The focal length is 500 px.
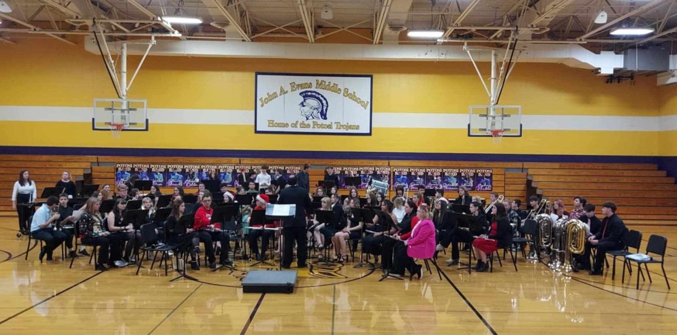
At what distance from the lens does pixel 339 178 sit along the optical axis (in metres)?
19.2

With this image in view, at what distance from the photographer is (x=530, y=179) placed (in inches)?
758

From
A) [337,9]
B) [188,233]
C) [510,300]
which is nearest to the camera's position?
[510,300]

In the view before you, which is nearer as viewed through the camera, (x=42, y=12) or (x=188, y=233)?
(x=188, y=233)

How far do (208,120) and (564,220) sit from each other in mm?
13569

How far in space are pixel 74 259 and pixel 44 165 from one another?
10083mm

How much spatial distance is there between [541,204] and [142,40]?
14.4m

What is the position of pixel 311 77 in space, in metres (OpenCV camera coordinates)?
(-1.06, -3.51, 19.56)

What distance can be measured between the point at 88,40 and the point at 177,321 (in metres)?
14.4

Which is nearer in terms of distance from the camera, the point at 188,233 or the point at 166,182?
the point at 188,233

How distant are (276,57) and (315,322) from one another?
43.8 ft

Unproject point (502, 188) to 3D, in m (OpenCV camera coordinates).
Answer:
(6.37, 0.83, 19.48)

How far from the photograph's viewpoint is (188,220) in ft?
30.8

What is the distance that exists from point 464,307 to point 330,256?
4263 mm

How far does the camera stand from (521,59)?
1803 centimetres

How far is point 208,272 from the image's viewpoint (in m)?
9.71

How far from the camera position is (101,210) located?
417 inches

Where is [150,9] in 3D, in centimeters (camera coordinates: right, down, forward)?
(-647, -545, 1736)

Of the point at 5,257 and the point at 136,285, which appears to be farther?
the point at 5,257

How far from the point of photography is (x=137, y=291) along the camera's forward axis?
8.29 meters

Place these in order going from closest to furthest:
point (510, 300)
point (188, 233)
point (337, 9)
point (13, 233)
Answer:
1. point (510, 300)
2. point (188, 233)
3. point (13, 233)
4. point (337, 9)

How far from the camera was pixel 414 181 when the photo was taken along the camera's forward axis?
19484 millimetres

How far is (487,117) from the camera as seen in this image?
17438 mm
